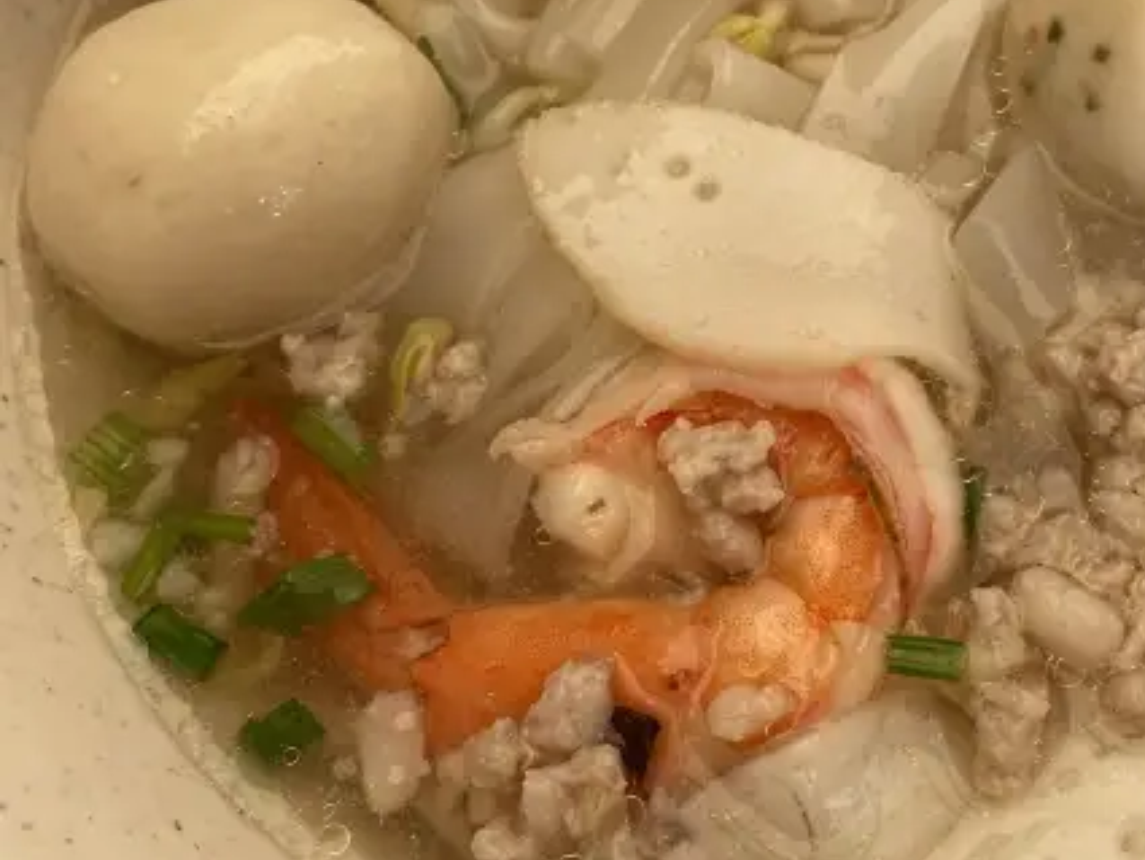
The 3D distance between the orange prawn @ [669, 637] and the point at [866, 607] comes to 18 mm.
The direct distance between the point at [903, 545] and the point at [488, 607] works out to 39 mm.
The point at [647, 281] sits 251 mm from the camera.
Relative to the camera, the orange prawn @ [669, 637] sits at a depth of 241 mm.
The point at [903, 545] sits 243 mm from the camera.
